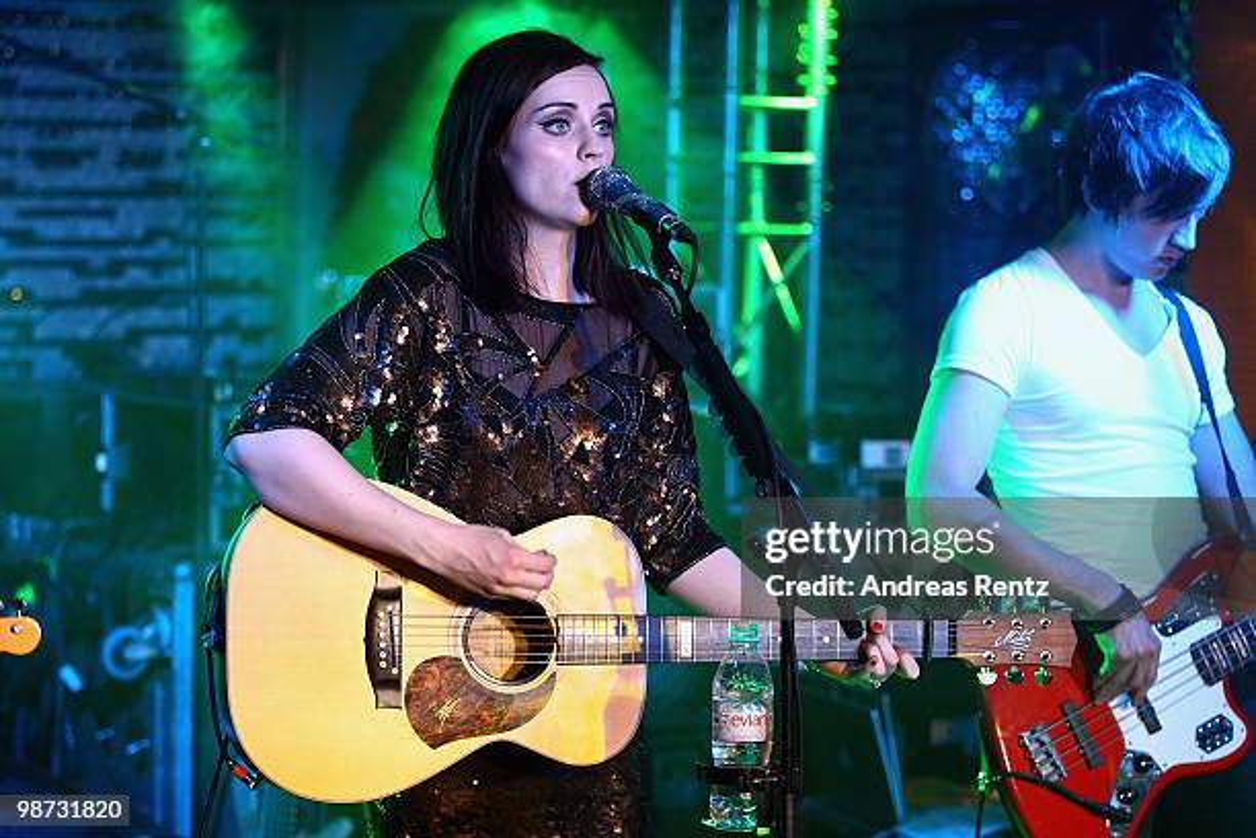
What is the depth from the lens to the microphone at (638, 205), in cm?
251.6
